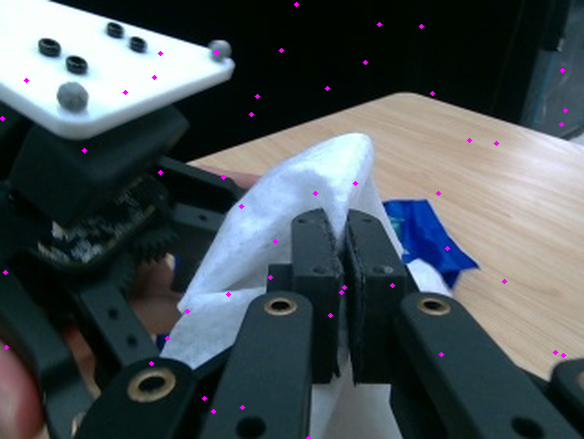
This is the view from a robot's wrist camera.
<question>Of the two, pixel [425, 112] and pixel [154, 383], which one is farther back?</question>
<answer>pixel [425, 112]</answer>
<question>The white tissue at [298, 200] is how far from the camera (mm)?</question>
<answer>124</answer>
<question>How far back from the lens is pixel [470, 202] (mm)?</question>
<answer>375</answer>
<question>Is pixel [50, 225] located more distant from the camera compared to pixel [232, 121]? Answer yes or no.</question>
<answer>No</answer>
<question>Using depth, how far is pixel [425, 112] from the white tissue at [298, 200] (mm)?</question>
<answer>495</answer>
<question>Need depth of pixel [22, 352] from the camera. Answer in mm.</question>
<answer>88</answer>
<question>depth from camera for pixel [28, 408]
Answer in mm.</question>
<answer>85</answer>
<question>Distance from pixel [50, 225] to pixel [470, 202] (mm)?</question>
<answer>360</answer>
